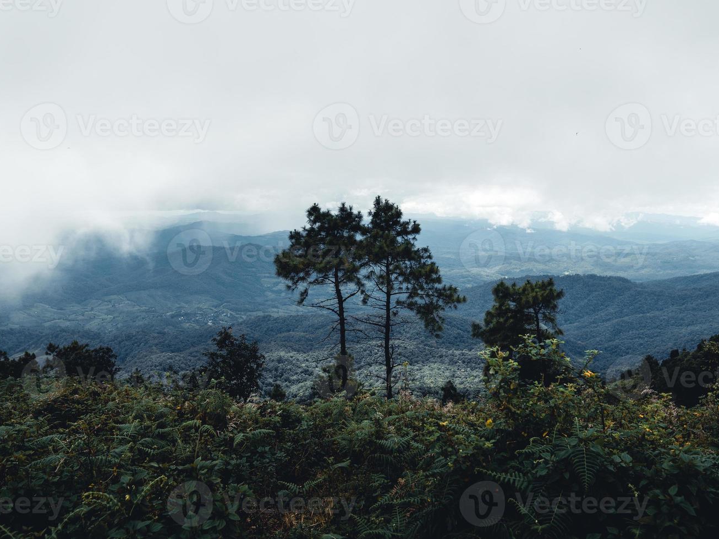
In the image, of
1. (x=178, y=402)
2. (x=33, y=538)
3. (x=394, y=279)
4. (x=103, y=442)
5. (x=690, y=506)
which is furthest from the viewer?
(x=394, y=279)

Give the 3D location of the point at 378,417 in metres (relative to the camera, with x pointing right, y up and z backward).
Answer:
(0.44, -3.26, -7.90)

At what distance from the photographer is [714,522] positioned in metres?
3.04

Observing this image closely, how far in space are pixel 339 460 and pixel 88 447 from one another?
4232mm

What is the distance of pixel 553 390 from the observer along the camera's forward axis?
4389 millimetres

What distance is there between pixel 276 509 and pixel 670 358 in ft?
159

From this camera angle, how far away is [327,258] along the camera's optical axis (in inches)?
701

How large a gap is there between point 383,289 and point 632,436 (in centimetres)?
1489

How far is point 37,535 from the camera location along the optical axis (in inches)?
137

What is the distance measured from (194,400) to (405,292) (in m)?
12.0

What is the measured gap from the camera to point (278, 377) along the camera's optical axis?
49519mm

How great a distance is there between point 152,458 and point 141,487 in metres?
1.69

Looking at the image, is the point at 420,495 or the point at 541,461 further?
the point at 420,495

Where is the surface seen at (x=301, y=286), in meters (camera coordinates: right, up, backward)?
(-2.90, -0.92, -18.61)

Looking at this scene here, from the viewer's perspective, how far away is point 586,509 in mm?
3197

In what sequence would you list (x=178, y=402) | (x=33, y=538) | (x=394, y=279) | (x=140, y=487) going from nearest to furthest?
(x=33, y=538), (x=140, y=487), (x=178, y=402), (x=394, y=279)

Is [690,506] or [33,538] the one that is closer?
[690,506]

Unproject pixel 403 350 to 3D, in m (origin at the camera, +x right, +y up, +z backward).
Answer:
(9.15, -16.53, -73.15)

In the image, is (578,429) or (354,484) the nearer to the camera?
(578,429)

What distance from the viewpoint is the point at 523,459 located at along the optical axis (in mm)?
3795

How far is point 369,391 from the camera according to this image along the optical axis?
10966 millimetres

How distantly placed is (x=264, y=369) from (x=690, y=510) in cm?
4887

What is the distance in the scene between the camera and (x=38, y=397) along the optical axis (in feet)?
29.0
